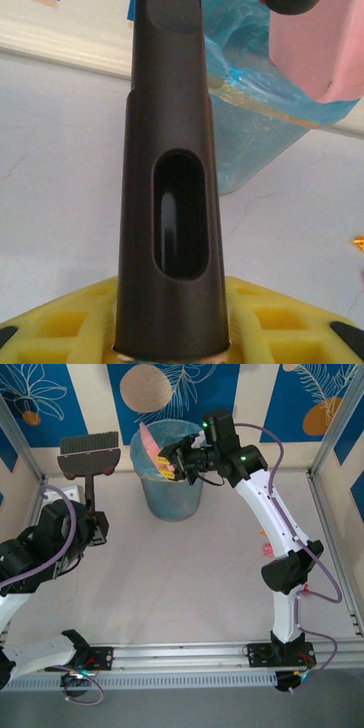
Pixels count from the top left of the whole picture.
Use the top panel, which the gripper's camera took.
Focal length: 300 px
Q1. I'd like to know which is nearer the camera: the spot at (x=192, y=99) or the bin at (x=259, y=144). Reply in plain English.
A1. the spot at (x=192, y=99)

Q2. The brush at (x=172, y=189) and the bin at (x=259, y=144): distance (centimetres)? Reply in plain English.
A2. Around 35.3cm, point to point.

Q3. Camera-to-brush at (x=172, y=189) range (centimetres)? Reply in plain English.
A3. The brush at (x=172, y=189) sits about 8.1cm away.

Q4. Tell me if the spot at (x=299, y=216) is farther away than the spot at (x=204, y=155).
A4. Yes

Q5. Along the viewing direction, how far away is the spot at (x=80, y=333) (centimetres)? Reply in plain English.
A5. Its depth is about 6.2cm.

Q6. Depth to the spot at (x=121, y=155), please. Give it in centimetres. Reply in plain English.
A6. Its depth is about 56.0cm.

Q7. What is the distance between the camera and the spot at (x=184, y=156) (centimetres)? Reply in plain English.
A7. Roughly 7.2cm from the viewpoint.

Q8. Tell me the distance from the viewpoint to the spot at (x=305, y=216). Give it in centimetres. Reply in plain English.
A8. I'd say 62.7cm.

